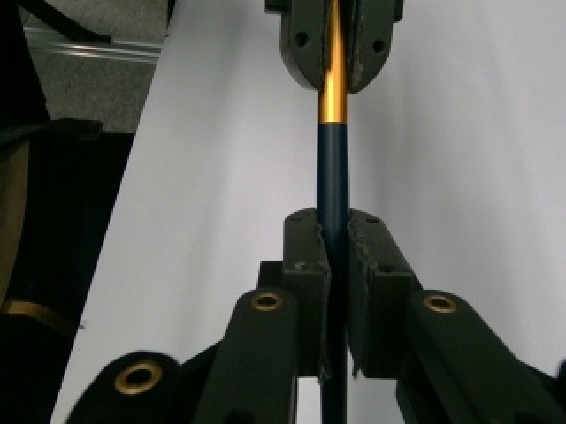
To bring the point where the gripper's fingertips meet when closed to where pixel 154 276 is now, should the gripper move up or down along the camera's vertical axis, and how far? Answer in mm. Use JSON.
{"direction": "down", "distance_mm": 26}

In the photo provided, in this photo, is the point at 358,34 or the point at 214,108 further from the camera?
the point at 214,108

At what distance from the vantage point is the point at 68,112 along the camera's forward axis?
1.04 m

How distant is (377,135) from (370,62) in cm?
16.2

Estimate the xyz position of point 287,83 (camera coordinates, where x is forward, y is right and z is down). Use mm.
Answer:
(263, 3, -88)

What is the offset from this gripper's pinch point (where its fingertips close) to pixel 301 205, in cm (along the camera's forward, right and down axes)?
(10.5, -0.1, -1.0)

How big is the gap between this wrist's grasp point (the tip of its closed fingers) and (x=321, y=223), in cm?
2.6

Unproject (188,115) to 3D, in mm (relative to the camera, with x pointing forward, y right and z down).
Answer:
(246, -60, -61)

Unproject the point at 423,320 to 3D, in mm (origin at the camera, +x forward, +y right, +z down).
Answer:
(61, 23, 17)

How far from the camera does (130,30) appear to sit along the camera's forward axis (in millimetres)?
1158

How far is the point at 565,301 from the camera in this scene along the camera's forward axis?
7.75 inches

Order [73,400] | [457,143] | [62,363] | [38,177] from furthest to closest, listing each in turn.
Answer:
[38,177]
[62,363]
[457,143]
[73,400]

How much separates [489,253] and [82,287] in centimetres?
29.4

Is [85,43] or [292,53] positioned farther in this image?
[85,43]

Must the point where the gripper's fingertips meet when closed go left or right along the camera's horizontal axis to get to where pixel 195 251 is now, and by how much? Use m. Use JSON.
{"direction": "left", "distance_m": 0.057}

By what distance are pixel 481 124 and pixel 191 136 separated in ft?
0.63

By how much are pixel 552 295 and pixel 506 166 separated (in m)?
0.08

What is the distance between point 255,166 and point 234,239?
0.05 metres

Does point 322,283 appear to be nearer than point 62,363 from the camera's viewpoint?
Yes

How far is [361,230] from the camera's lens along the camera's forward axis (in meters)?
0.08

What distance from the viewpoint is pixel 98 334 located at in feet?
0.58

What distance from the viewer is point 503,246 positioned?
0.21 metres

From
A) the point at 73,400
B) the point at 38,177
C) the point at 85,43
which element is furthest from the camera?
the point at 85,43

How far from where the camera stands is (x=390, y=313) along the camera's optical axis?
6.9 centimetres

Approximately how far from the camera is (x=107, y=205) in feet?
1.14

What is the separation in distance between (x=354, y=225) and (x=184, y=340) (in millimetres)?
125

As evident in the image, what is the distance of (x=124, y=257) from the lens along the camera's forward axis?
7.77 inches
